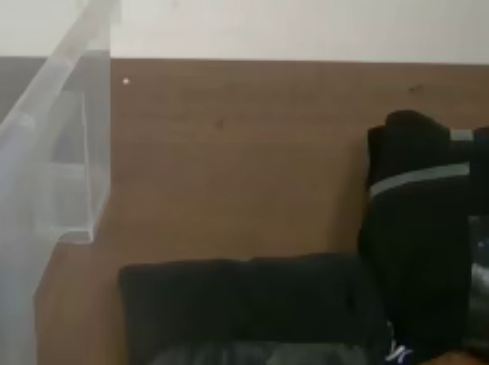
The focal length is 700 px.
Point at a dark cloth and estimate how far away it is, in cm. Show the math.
Location: (301, 299)
Endpoints: (125, 321), (382, 310)
Size in pixels = √((382 - 125)² + (321 - 310)²) = 257 px
True size ≈ 11.2 cm
Distance from the camera = focal length × true size / size in pixels = 700 × 11.2 / 257 = 30.5 cm
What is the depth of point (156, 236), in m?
0.409
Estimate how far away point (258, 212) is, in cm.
42.8
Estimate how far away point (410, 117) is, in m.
0.447
